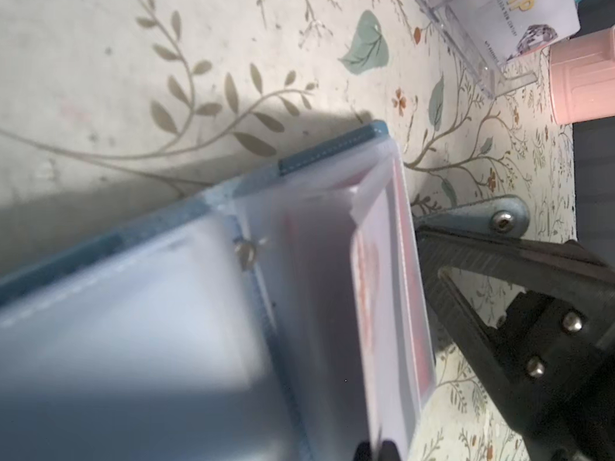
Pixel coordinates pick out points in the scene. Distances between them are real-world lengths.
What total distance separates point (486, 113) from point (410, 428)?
205 millimetres

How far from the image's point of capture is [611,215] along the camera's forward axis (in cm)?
56.0

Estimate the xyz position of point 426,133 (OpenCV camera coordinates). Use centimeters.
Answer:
(5.7, -4.3, 18.1)

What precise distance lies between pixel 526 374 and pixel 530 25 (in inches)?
7.29

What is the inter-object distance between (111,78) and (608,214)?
70.9cm

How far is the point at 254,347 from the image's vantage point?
97 millimetres

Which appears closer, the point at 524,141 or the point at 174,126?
the point at 174,126

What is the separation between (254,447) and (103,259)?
0.053 meters

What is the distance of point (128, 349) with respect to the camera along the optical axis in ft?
0.254

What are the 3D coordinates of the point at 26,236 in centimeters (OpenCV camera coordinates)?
(-4.4, 0.1, 7.2)

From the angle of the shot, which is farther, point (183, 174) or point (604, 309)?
point (604, 309)

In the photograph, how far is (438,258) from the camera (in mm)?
142

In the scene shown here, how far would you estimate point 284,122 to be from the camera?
11.4 centimetres

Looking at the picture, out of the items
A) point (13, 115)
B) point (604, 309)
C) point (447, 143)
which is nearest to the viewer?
point (13, 115)

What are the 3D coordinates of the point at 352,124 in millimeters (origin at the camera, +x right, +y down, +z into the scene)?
(17, -35, 138)

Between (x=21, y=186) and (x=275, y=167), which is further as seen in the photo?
(x=275, y=167)

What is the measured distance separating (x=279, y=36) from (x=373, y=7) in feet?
0.186

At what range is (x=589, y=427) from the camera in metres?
0.120

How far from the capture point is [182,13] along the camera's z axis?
0.093 m

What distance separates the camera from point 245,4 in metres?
0.106

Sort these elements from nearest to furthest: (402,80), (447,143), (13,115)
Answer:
(13,115), (402,80), (447,143)

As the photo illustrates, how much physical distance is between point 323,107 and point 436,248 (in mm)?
62

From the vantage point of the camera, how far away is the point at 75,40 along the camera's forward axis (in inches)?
3.09
